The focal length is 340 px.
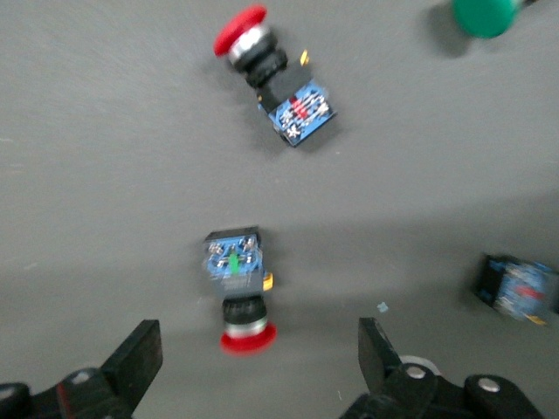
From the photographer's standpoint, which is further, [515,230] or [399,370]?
[515,230]

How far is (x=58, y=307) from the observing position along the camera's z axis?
24.5 cm

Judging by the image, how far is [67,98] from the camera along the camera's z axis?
0.219m

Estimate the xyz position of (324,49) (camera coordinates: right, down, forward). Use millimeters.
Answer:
(28, -107, 219)

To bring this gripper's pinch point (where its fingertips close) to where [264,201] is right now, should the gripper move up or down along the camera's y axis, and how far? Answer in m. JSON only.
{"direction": "up", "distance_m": 0.071}

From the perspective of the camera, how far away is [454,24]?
0.719 ft

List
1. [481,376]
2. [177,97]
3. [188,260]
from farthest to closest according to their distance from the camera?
[188,260] → [177,97] → [481,376]

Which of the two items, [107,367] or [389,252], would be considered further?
[389,252]

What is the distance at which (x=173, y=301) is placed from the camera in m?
0.248

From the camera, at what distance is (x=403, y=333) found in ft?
0.851

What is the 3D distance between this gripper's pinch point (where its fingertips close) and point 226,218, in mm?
99

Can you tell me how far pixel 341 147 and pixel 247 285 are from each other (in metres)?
0.112

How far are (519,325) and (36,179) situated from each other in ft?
1.218

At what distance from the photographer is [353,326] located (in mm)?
257

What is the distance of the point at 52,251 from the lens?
0.237 metres

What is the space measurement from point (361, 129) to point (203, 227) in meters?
0.128

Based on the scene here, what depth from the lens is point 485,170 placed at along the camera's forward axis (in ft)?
0.781

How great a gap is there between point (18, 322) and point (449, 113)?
342 mm

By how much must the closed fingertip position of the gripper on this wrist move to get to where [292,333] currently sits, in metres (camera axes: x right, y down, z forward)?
(0.018, 0.029, 0.092)

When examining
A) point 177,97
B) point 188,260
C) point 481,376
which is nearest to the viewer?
point 481,376

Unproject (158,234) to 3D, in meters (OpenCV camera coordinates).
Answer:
(-0.087, 0.015, 0.238)

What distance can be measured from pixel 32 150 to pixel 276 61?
0.565 ft

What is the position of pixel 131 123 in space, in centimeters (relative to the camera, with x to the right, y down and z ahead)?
(-10.0, -6.0, 22.4)

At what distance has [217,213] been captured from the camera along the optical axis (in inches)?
9.34

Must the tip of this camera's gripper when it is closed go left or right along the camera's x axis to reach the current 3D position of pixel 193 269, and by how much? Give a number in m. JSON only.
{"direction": "left", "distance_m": 0.054}

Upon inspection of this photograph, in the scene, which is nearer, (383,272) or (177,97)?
(177,97)
